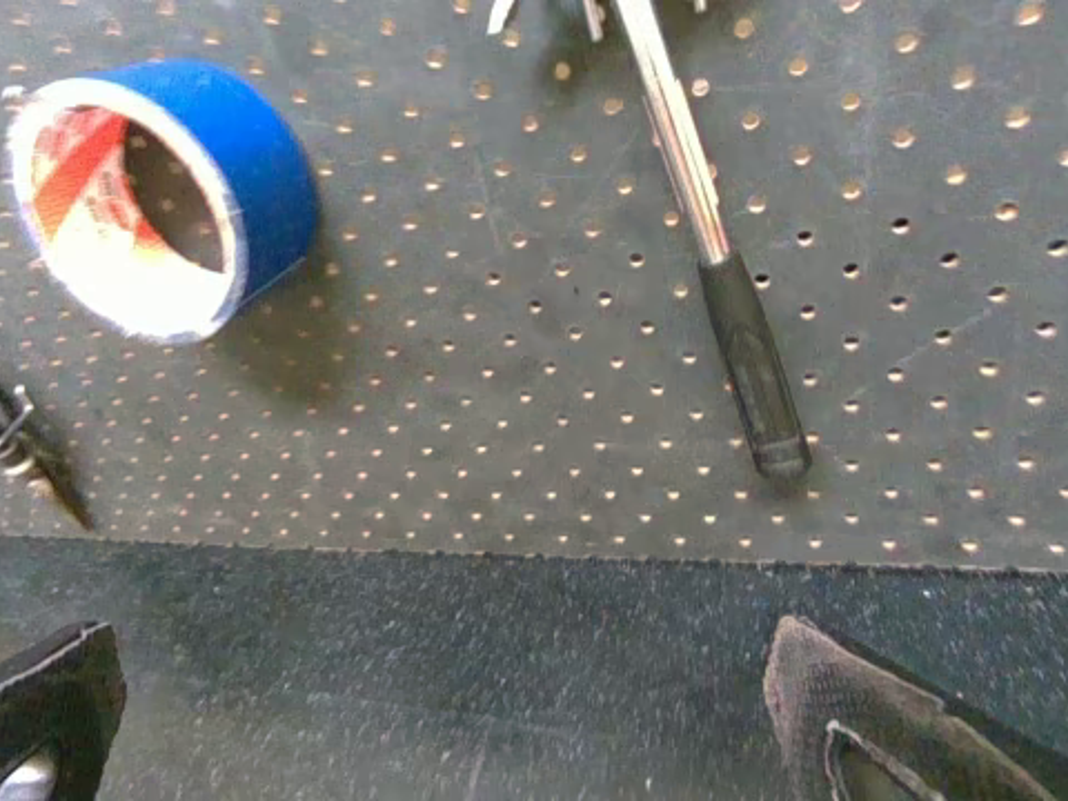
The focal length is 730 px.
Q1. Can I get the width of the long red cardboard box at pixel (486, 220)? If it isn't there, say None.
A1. None

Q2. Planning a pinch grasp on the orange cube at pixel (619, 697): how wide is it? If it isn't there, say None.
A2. None

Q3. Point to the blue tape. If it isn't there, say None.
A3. (239, 181)

